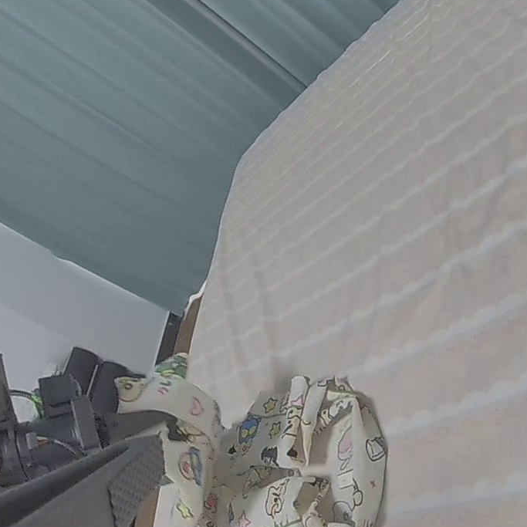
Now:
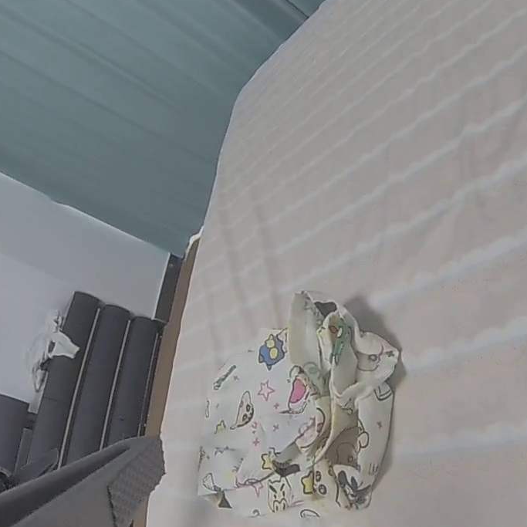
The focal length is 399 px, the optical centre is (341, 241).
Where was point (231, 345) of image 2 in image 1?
[232, 406]
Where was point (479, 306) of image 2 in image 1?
[465, 372]
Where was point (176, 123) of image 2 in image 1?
[178, 185]
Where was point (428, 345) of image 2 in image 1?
[418, 408]
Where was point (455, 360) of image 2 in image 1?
[443, 422]
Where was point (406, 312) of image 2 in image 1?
[398, 378]
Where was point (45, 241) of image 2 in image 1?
[45, 296]
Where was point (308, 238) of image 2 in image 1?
[306, 305]
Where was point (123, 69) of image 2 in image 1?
[129, 131]
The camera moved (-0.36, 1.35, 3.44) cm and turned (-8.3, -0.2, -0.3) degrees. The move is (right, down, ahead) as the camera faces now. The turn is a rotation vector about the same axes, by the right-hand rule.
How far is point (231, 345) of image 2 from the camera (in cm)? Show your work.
Match in image 1: (232, 406)
Lens distortion: too large to triangulate
Estimated depth ≈ 62.9 cm
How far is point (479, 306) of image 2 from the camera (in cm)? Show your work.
Match in image 1: (465, 372)
Lens distortion: too large to triangulate
Estimated depth ≈ 33.4 cm
